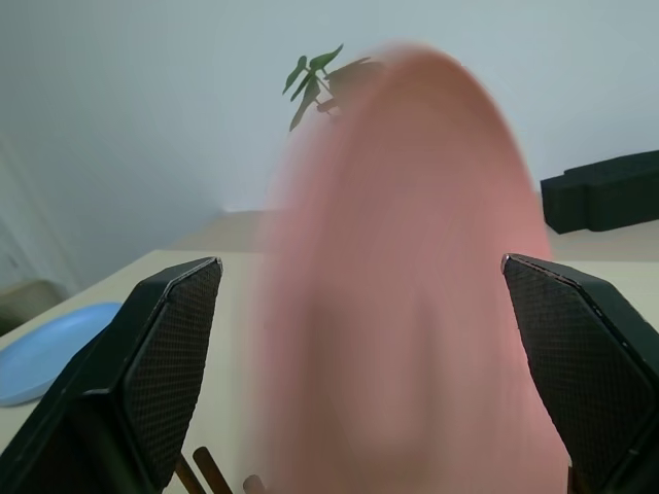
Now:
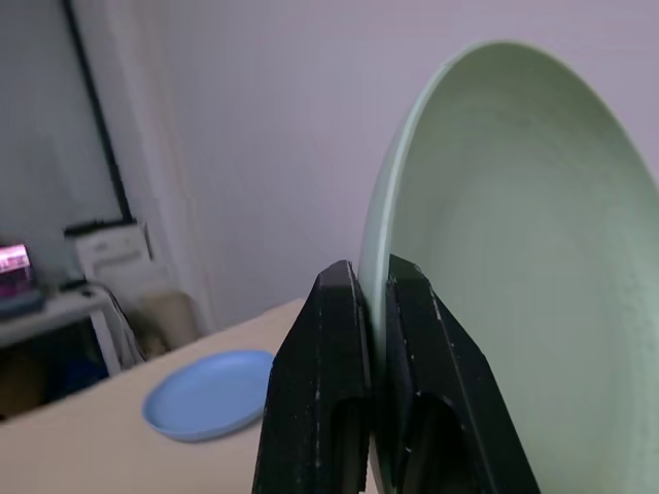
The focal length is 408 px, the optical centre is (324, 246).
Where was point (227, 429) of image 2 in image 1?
hidden
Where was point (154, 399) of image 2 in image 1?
out of view
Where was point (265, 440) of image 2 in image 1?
on the gripper
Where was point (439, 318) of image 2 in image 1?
on the gripper
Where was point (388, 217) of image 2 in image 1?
moved
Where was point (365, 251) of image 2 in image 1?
moved
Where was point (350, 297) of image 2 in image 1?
on the gripper
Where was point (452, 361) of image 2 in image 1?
on the gripper
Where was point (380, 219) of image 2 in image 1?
moved
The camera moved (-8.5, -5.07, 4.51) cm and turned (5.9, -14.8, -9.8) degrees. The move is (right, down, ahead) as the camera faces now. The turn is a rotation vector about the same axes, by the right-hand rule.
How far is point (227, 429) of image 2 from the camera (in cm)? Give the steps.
Match in image 1: hidden, so can't triangulate
Depth ≈ 45.5 cm
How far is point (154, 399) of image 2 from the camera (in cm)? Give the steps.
Match in image 1: out of view, so can't triangulate
Depth ≈ 54.2 cm
